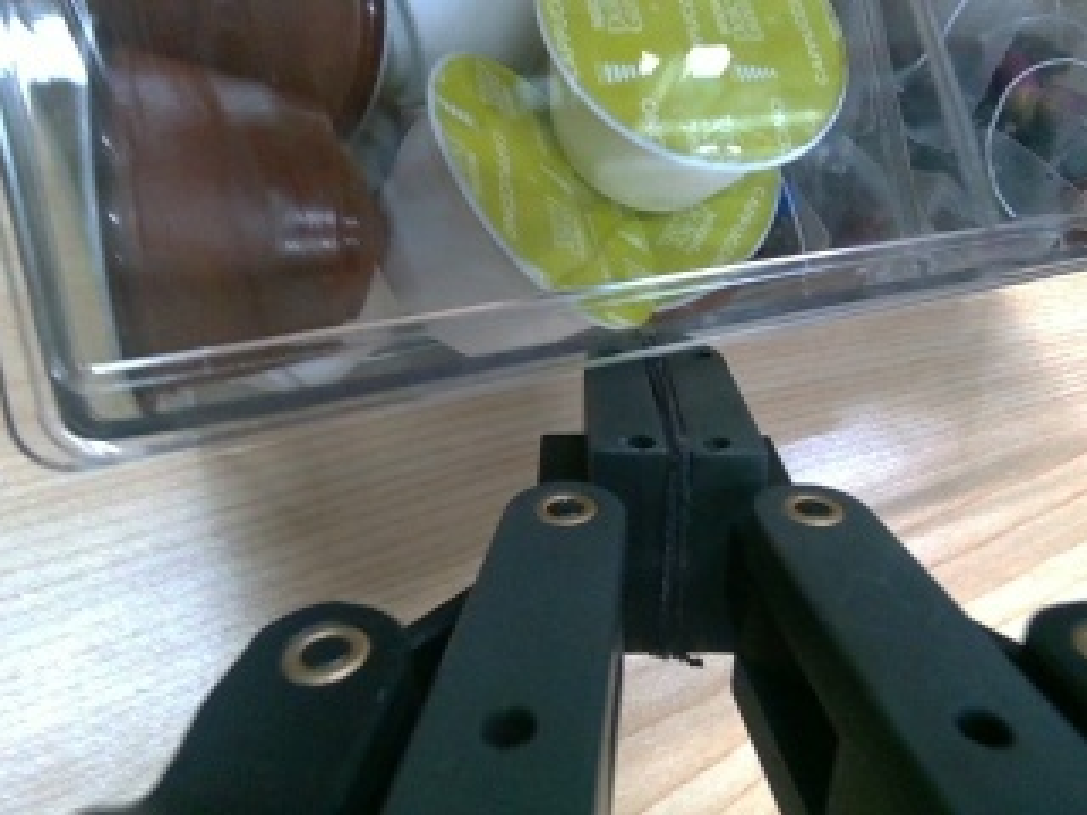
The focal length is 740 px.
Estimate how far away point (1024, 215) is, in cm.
17.7
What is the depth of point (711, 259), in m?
0.13
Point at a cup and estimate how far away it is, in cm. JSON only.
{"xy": [701, 86], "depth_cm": 11.2}
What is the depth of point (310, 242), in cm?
10.2
